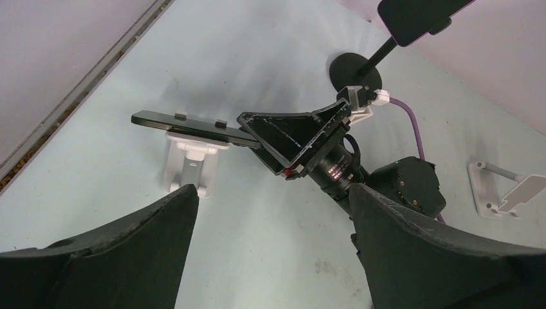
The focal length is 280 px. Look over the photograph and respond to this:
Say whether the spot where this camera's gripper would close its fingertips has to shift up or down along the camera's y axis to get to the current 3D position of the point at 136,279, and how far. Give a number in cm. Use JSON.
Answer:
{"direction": "down", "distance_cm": 2.1}

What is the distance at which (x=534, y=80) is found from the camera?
623mm

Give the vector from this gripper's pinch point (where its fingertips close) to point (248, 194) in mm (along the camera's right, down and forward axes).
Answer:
(-35, 39, 249)

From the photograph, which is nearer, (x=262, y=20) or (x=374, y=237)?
(x=374, y=237)

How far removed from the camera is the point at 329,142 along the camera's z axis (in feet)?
1.027

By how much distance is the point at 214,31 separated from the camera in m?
0.476

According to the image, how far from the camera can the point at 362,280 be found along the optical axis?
1.350 ft

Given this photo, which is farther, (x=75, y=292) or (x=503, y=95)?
(x=503, y=95)

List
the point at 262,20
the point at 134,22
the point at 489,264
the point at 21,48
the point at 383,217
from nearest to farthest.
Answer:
1. the point at 489,264
2. the point at 383,217
3. the point at 21,48
4. the point at 134,22
5. the point at 262,20

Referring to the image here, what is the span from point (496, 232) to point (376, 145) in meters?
0.299

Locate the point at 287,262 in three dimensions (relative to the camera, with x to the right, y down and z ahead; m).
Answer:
(0.017, 0.149, 0.383)

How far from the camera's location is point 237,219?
38.0 centimetres

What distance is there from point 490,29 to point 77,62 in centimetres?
75.6

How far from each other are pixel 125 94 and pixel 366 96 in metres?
0.332

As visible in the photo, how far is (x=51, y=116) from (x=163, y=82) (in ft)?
0.500

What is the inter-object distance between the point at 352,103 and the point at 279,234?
205 mm

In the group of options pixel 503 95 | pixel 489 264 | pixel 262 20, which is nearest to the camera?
pixel 489 264

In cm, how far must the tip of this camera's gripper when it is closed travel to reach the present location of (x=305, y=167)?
16.7

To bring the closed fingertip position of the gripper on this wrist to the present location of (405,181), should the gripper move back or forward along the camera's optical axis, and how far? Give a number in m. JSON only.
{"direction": "forward", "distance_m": 0.124}

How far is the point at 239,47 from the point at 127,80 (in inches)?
7.46

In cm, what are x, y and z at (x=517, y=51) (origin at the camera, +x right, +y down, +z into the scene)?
(51.6, -22.1, 58.2)

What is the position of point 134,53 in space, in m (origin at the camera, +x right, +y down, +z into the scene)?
(-0.211, -0.153, 0.414)

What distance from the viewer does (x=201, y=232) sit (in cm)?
36.0

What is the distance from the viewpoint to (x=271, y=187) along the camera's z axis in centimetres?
41.3

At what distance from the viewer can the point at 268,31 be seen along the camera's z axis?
51.7cm

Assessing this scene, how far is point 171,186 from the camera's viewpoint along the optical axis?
35.0 cm

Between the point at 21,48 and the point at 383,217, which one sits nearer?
the point at 383,217
